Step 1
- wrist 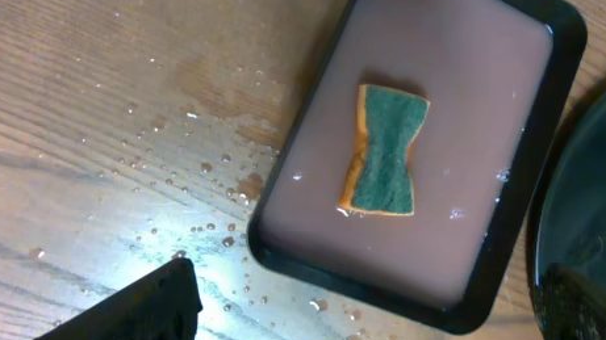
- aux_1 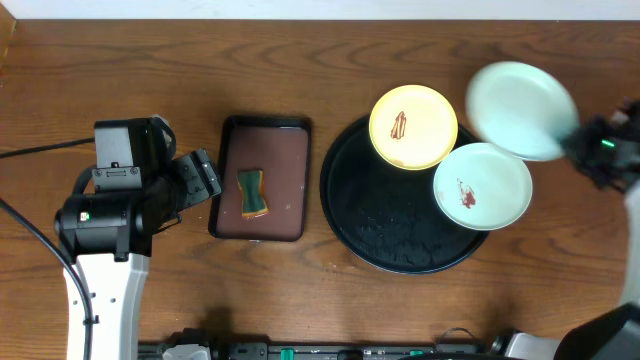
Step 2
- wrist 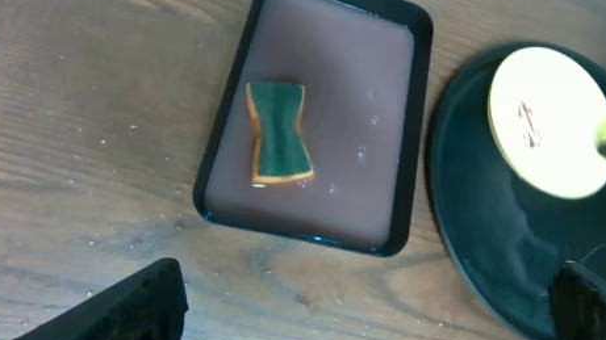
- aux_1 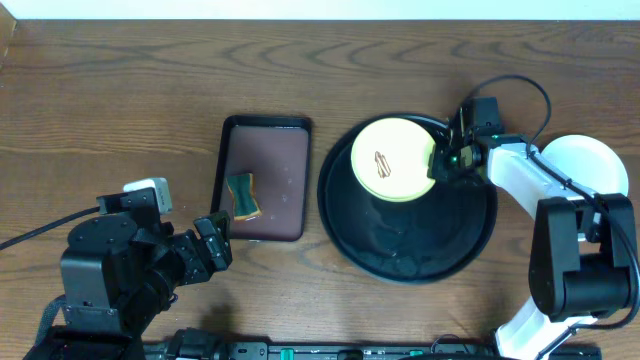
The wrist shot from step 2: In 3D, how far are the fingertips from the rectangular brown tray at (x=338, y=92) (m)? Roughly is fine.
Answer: 0.35 m
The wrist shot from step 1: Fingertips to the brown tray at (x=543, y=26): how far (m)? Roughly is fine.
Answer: 0.34 m
